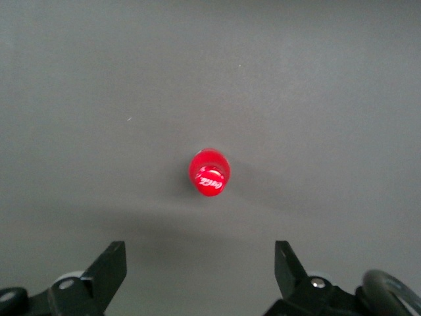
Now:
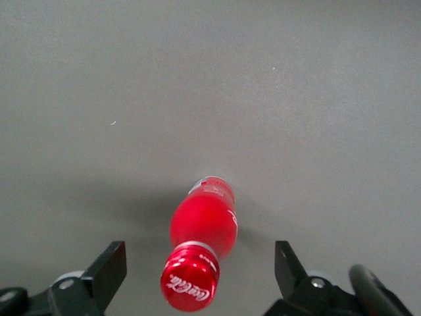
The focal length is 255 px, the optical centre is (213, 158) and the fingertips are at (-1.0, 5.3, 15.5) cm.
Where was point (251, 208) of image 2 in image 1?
[239, 166]
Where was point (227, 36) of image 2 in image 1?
[204, 46]
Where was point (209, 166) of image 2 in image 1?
[204, 140]
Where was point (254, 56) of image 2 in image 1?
[225, 58]
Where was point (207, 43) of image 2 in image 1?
[190, 52]
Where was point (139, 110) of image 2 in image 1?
[147, 107]
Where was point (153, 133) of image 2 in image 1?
[160, 122]
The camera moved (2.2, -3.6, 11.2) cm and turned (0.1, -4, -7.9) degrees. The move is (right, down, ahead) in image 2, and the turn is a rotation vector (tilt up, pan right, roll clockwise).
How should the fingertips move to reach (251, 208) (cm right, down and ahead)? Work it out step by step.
Match in image 1: (239, 166)
Lens distortion: small
With the camera's turn undone = (239, 166) rotated by (-0.1, 4, 7.9) degrees = (256, 171)
Parallax in y = 171 - 208 = -37 px
Pixels from centre = 171 - 158 = 13 px
Depth = (focal length * move down - pixels from centre * move ahead) / parallax = (255 * (-3.6) - 13 * 11.2) / (-37) = (-918 - 145.6) / (-37) = -1063.6 / (-37) = 28.7 cm
Right of the camera = (x - centre x) * depth / focal length = (251 - 213) * 28.7 / 255 = 4.3 cm
Down from the camera = (y - centre y) * depth / focal length = (208 - 158) * 28.7 / 255 = 5.6 cm
From the fingertips = (right, down, depth) - fingertips = (4.3, 5.6, 28.7) - (-1.0, 5.3, 15.5) = (5.3, 0.3, 13.2) cm
Between the fingers? no
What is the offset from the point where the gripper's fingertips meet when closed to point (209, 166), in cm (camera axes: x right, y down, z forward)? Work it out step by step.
Match in image 1: (204, 140)
Lens distortion: small
With the camera's turn undone = (204, 140) rotated by (-0.1, 4, 7.9) degrees = (224, 141)
Parallax in y = 141 - 166 = -25 px
Pixels from centre = 141 - 158 = -17 px
Depth = (focal length * move down - pixels from centre * move ahead) / parallax = (255 * (-3.6) - (-17) * 11.2) / (-25) = (-918 - (-190.4)) / (-25) = -727.6 / (-25) = 29.1 cm
Right of the camera = (x - centre x) * depth / focal length = (209 - 213) * 29.1 / 255 = -0.5 cm
Down from the camera = (y - centre y) * depth / focal length = (166 - 158) * 29.1 / 255 = 0.9 cm
From the fingertips = (right, down, depth) - fingertips = (-0.5, 0.9, 29.1) - (-1.0, 5.3, 15.5) = (0.5, -4.4, 13.6) cm
Between the fingers? no
